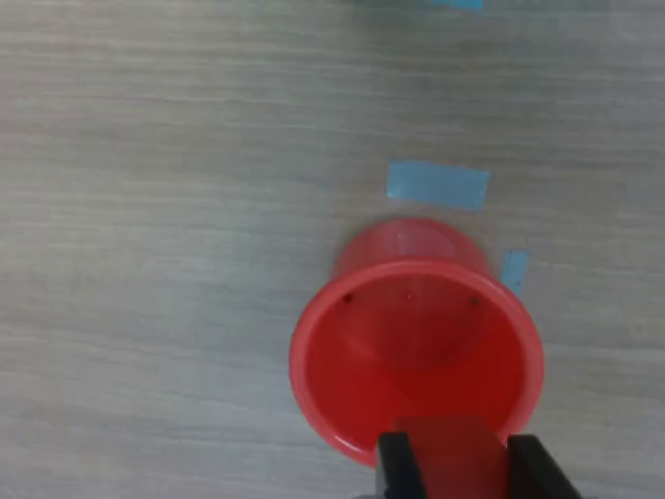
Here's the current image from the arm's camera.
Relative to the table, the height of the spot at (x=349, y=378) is 1.5 inches.
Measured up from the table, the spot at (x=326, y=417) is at 2.8 inches.
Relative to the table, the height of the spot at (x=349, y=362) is 1.1 inches.
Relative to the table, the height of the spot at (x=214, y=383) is 0.0 inches.
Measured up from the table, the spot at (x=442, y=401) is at 1.6 inches.
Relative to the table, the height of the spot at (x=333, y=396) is 2.3 inches.
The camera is 11.0 inches above the table.
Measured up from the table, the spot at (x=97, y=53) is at 0.0 inches.
